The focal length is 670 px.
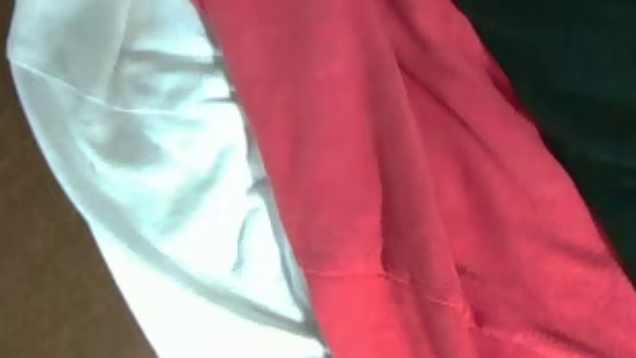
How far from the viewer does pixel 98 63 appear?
0.234m

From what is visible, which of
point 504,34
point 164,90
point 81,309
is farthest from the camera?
point 81,309

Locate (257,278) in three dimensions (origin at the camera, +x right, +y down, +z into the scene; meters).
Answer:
(-0.022, 0.036, 0.242)

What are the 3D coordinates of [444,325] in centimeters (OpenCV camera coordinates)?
(4.1, 4.7, 21.2)

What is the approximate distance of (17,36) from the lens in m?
0.232

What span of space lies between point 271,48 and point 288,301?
0.089 metres

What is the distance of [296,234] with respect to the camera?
0.226m

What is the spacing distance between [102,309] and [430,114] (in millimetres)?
143

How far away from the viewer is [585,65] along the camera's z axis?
0.687ft

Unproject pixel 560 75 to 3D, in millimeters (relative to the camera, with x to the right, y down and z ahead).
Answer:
(77, -33, 212)

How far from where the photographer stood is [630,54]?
206 millimetres

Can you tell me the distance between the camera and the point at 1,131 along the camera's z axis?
250 mm

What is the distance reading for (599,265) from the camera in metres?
0.217

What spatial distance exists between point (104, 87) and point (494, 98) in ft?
0.436

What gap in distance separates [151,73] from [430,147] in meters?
0.100

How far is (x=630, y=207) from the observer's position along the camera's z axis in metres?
0.212

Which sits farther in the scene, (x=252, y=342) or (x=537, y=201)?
(x=252, y=342)

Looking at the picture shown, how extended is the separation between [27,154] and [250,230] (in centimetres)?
8.9

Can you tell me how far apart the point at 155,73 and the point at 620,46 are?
0.153 m

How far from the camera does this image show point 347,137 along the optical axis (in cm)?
21.8

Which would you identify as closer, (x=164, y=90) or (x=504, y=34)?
(x=504, y=34)

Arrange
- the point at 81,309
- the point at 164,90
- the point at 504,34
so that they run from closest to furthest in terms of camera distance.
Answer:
the point at 504,34 < the point at 164,90 < the point at 81,309

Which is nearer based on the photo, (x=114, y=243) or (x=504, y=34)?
(x=504, y=34)
